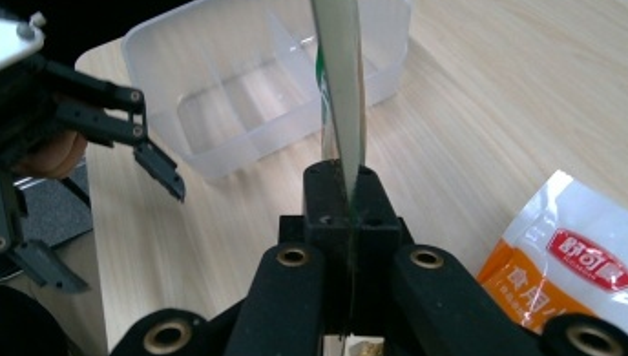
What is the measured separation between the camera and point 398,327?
74mm

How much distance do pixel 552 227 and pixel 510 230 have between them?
0.03 meters

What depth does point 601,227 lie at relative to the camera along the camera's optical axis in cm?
24.9

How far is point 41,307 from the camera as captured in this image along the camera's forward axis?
41.6 cm

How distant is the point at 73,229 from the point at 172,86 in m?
0.92

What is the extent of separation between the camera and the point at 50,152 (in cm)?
23.4

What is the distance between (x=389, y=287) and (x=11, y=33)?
182mm

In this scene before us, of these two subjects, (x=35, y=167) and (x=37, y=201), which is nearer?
(x=35, y=167)

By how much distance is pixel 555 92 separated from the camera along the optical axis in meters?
0.37

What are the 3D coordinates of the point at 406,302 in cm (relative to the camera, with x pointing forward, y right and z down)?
(6.6, 1.5, 2.0)

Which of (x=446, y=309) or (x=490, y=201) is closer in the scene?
(x=446, y=309)

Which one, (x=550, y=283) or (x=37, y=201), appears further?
(x=37, y=201)

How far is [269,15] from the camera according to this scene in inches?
15.95

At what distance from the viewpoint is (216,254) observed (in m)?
0.33

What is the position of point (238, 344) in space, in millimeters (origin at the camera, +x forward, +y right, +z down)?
(52, -10, 22)

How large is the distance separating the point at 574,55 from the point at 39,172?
1.543ft

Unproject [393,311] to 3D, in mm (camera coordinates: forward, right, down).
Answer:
(76, 15, 25)

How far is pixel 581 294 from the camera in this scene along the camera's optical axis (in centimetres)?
23.7

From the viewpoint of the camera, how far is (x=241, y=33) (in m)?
0.41

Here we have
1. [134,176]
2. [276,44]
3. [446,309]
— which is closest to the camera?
[446,309]

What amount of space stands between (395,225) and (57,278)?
7.77 inches

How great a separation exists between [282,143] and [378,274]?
0.30 meters

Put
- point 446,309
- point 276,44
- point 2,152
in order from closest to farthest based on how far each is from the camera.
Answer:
point 446,309 → point 2,152 → point 276,44
